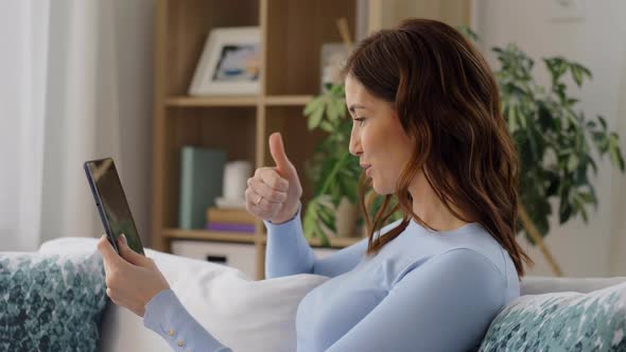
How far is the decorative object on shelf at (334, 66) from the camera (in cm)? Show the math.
Endpoints: (325, 43), (325, 90)
Actual size: about 15.1 cm
Apparent size = 90 - 43 = 47 px
Focal length: about 900 px
Distance = focal length * actual size / apparent size = 900 * 15.1 / 47 = 289.1 cm
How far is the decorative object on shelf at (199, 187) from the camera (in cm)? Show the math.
Endpoints: (203, 147), (200, 228)
Actual size: about 28.0 cm
Apparent size = sqrt((203 - 200)^2 + (228 - 147)^2) = 81 px
Distance = focal length * actual size / apparent size = 900 * 28.0 / 81 = 311.1 cm
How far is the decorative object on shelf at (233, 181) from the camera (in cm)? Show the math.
Endpoints: (240, 160), (229, 208)
Actual size: about 16.6 cm
Apparent size = sqrt((240 - 229)^2 + (208 - 160)^2) = 49 px
Distance = focal length * actual size / apparent size = 900 * 16.6 / 49 = 304.9 cm
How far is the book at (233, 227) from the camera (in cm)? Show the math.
Endpoints: (206, 225), (255, 228)
Actual size: about 16.3 cm
Apparent size = sqrt((255 - 206)^2 + (228 - 225)^2) = 49 px
Distance = focal length * actual size / apparent size = 900 * 16.3 / 49 = 299.4 cm
